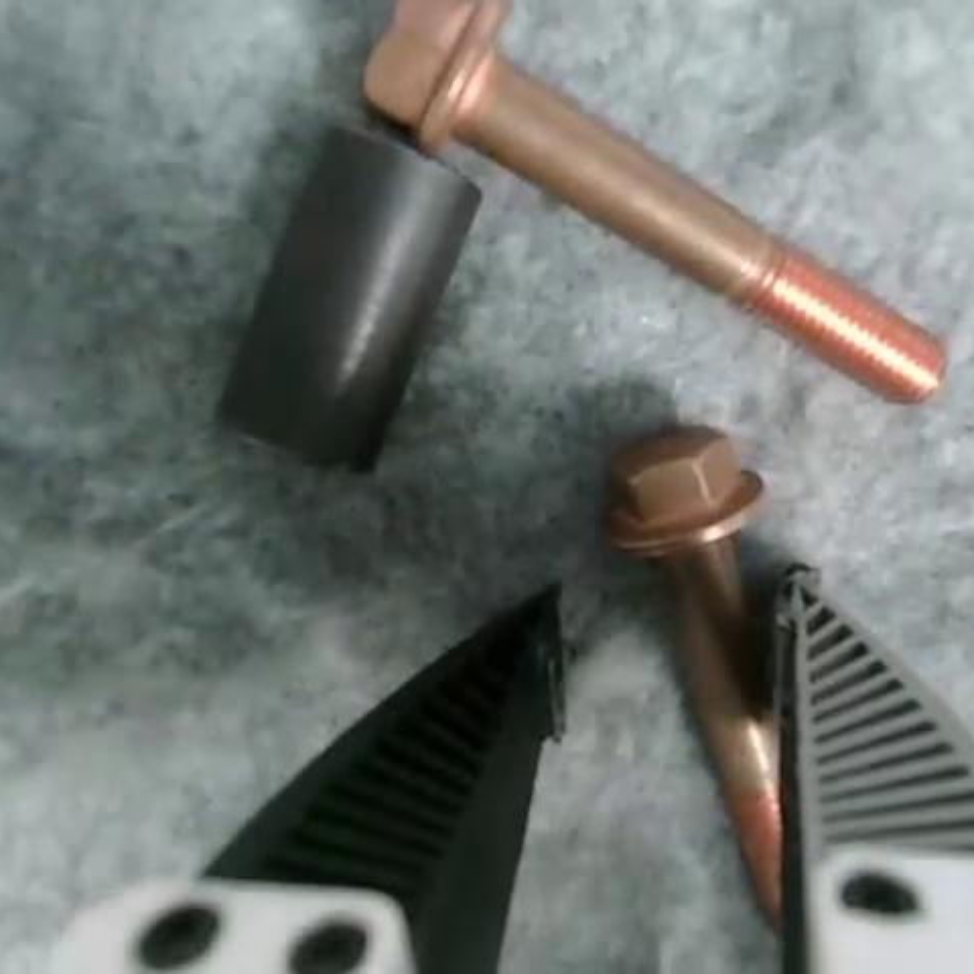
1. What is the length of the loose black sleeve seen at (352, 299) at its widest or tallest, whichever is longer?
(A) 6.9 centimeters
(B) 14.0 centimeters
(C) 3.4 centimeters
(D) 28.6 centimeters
C
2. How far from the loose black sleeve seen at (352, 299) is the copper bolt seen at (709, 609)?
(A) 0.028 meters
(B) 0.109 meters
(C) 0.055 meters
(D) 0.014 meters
C
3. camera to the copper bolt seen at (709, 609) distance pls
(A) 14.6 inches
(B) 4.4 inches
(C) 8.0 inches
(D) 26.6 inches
B
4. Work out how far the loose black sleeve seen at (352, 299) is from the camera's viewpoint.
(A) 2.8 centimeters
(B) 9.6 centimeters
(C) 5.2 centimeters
B
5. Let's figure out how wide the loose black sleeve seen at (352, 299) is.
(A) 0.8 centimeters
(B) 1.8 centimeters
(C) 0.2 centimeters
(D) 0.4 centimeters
B
